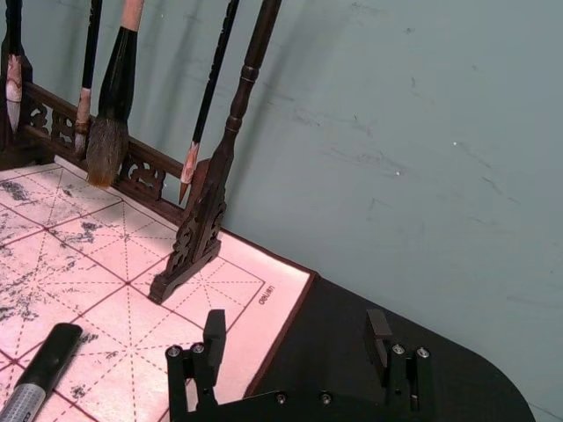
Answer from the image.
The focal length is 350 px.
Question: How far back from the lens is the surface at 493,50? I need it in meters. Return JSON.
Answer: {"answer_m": 0.309}

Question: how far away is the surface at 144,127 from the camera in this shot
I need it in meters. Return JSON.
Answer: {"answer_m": 0.438}

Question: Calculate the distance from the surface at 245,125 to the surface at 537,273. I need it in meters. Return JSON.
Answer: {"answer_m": 0.351}

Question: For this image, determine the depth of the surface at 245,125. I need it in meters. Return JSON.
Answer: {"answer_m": 0.398}

